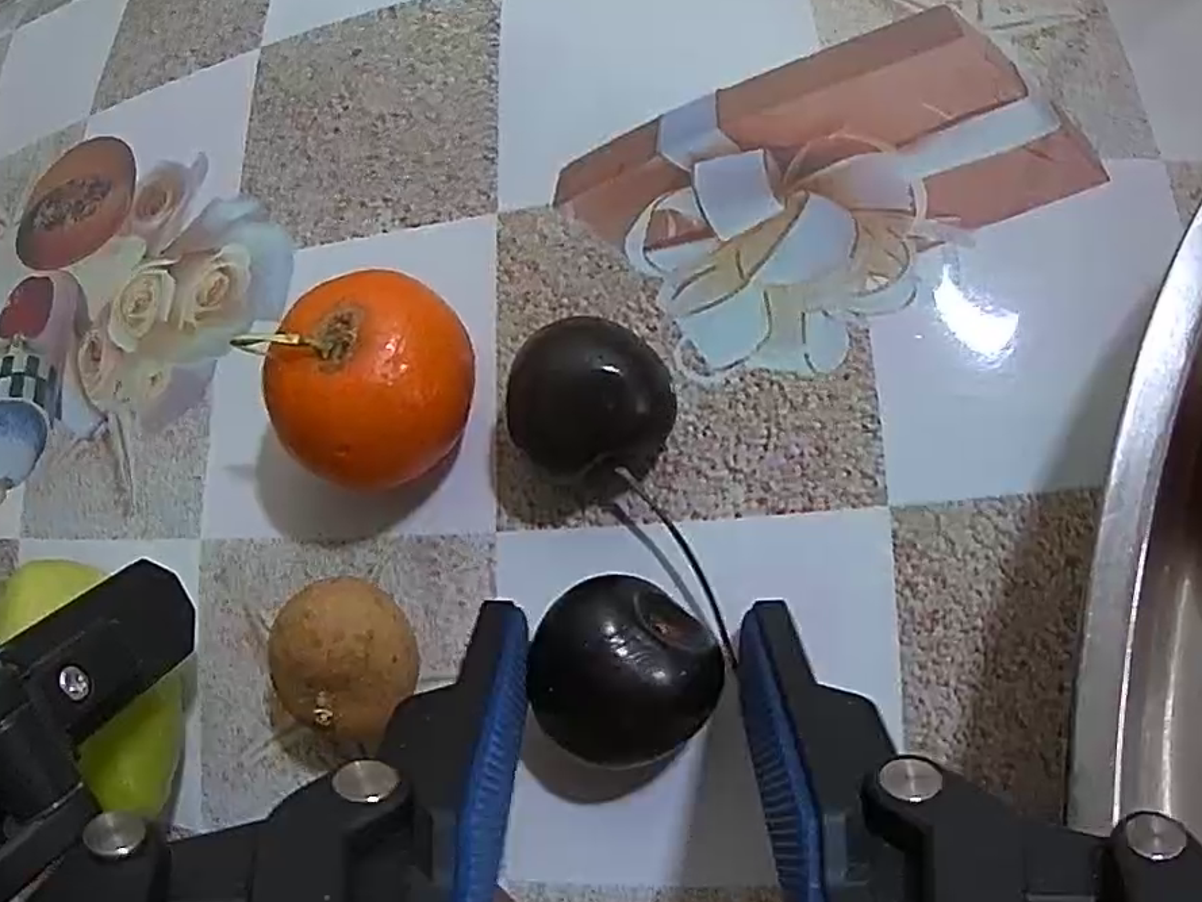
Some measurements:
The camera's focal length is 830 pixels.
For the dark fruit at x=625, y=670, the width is 0.027 m.
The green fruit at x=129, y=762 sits 0.116 m from the camera.
